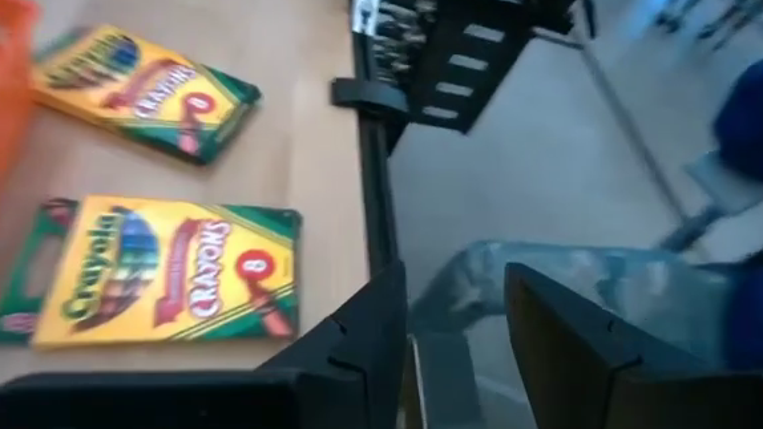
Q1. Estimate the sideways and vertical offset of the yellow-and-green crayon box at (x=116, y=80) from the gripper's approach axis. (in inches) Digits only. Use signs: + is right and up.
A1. (-7.0, 1.5)

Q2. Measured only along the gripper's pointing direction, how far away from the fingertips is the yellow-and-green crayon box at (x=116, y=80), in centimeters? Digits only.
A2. 15.2

